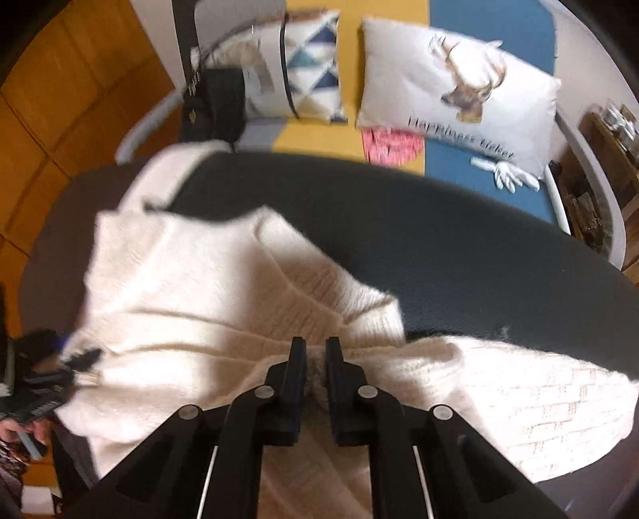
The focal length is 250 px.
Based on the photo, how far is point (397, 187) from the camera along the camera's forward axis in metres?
0.236

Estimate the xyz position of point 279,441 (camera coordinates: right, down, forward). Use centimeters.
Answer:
(-1.2, 5.4, 6.8)

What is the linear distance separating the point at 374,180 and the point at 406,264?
0.334ft

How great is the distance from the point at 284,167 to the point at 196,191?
0.390ft

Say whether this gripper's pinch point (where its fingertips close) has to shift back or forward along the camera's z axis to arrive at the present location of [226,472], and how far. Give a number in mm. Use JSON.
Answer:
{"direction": "back", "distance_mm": 85}

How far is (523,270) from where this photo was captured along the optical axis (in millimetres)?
181

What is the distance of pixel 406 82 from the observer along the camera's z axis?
0.377 metres

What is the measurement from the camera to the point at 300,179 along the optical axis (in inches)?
10.14

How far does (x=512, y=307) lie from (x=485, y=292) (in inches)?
1.34

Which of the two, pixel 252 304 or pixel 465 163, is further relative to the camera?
pixel 465 163

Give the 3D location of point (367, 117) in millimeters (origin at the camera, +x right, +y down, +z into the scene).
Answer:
(128, -394, 500)

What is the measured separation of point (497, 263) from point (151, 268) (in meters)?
0.348

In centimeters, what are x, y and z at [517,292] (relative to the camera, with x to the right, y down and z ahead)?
(19.4, 1.3, 17.6)

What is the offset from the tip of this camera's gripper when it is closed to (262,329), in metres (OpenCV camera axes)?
(-0.040, 0.002, 0.048)

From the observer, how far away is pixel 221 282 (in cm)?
20.0

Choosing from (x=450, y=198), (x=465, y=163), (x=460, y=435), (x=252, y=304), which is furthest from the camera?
(x=465, y=163)

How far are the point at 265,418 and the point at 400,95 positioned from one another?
602mm

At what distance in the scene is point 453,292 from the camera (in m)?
0.189

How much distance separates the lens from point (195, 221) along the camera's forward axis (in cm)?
24.9

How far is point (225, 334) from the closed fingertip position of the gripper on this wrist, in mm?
87

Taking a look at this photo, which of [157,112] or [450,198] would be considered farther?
[157,112]

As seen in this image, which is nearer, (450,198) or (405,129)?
(450,198)

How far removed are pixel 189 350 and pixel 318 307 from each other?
0.356ft

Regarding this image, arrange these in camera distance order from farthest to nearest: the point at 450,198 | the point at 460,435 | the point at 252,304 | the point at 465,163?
the point at 465,163, the point at 450,198, the point at 252,304, the point at 460,435

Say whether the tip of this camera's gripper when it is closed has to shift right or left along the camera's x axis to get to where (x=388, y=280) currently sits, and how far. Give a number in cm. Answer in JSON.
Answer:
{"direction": "right", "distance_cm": 6.1}

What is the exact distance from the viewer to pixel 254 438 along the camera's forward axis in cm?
5.9

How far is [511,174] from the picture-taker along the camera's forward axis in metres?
0.414
